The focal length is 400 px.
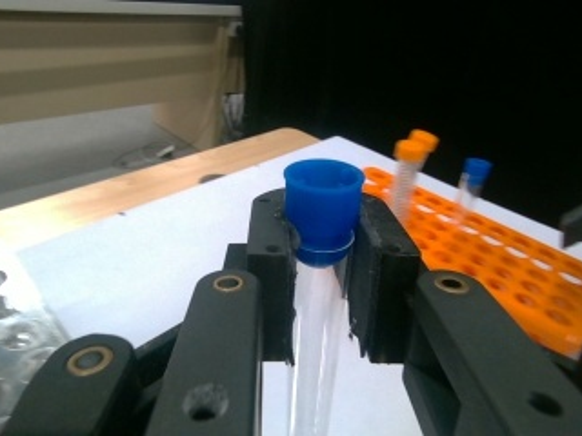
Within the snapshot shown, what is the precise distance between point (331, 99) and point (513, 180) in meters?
0.65

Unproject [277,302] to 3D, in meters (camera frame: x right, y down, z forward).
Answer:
(-0.003, 0.017, 0.081)

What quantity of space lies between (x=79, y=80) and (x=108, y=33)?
0.20 meters

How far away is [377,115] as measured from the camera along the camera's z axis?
50.95 inches

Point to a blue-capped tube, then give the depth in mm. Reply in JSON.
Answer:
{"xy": [473, 178], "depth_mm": 321}

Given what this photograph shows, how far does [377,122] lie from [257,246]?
50.93 inches

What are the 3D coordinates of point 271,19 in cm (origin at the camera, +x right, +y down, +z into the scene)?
(-6.8, -69.7, 137.4)

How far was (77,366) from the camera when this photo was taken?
5.6cm

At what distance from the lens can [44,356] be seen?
0.17 meters

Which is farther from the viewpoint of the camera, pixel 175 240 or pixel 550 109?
pixel 550 109

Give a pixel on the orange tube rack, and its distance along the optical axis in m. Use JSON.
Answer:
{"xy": [517, 267], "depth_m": 0.348}

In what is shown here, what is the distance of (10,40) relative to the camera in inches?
47.19

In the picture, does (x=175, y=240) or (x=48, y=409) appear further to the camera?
(x=175, y=240)

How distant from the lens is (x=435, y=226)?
385 mm

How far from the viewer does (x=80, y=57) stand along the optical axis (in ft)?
4.52

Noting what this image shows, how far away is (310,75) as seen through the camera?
1.45 meters

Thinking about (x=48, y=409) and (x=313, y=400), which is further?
(x=313, y=400)

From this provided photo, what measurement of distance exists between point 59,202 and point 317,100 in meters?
1.16

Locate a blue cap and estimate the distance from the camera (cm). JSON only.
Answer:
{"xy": [322, 208], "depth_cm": 8.9}

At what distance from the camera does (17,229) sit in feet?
1.25
